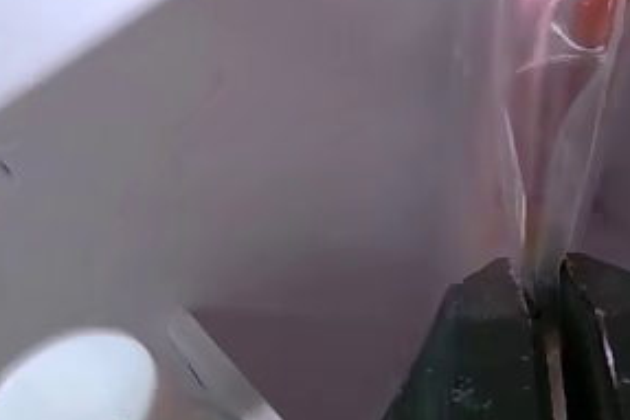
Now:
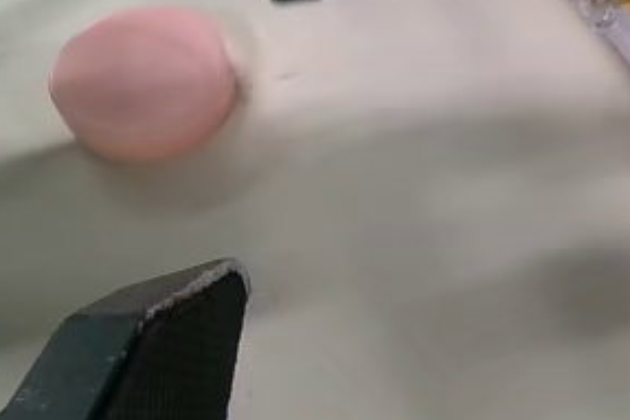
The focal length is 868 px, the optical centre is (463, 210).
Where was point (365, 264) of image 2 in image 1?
out of view
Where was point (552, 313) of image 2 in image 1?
out of view
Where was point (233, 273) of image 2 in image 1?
on the gripper
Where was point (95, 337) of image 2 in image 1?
on the gripper
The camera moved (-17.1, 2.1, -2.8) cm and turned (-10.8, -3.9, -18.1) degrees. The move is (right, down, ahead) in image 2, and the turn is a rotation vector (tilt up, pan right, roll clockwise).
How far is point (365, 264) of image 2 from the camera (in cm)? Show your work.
Match in image 1: out of view, so can't triangulate
Depth by eye ≈ 23.5 cm
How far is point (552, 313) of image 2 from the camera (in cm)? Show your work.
Match in image 1: out of view, so can't triangulate
Depth by eye ≈ 22.6 cm
